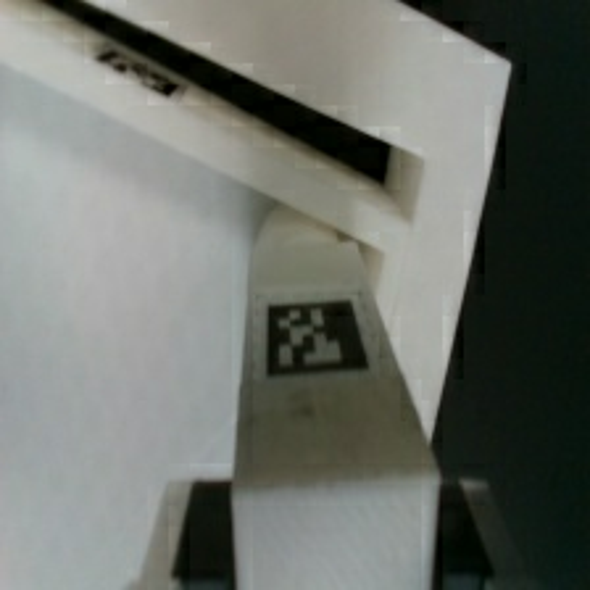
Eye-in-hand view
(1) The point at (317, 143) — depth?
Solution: approx. 14.4 cm
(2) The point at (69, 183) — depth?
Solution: approx. 13.9 cm
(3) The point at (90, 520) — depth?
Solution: approx. 16.4 cm
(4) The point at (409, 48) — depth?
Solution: approx. 11.3 cm
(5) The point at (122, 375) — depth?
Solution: approx. 15.4 cm
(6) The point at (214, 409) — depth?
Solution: approx. 16.0 cm
